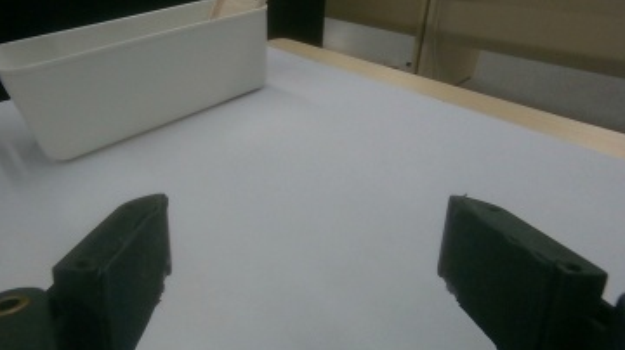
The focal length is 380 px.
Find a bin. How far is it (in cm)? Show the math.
Location: (138, 73)
Endpoints: (17, 106), (266, 38)
Size in the image = sqrt((266 - 17)^2 + (106 - 38)^2) = 258 px
Real size ≈ 25.6 cm
Distance = focal length * real size / size in the image = 380 * 25.6 / 258 = 37.7 cm
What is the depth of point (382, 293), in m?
0.223
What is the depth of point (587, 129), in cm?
38.7
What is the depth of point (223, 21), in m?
0.387
